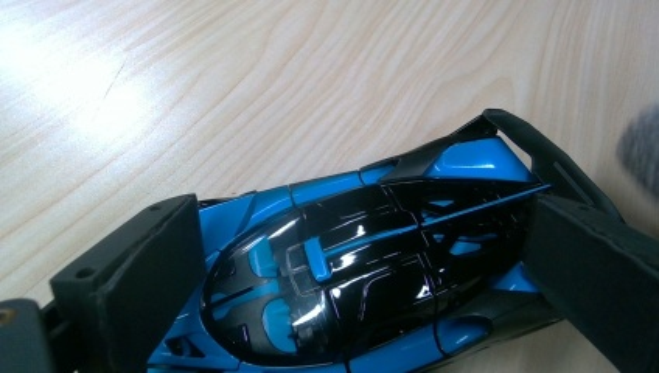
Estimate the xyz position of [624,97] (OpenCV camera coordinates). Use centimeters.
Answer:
(15.7, -4.8, 17.8)

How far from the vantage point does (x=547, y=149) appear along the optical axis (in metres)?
0.112

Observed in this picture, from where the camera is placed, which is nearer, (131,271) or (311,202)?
(131,271)

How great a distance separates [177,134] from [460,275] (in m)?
0.130

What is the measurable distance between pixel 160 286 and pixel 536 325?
95 mm

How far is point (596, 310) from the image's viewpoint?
0.210 feet

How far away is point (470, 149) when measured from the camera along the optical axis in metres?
0.115

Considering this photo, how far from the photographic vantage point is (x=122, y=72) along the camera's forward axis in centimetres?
17.2

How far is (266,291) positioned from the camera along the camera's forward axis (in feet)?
0.299

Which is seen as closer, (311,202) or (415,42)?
(311,202)

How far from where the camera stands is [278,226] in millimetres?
100

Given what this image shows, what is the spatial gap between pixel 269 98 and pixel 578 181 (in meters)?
0.131

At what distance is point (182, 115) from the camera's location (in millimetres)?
158

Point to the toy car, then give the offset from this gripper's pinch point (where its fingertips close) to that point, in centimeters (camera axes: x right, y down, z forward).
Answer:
(350, 272), offset (-0.4, 1.4, -2.9)

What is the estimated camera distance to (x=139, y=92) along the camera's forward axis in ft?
0.542

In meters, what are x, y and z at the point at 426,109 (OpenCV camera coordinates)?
(0.048, -0.038, 0.166)

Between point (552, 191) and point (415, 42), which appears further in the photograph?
point (415, 42)

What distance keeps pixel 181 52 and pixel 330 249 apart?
0.508 ft
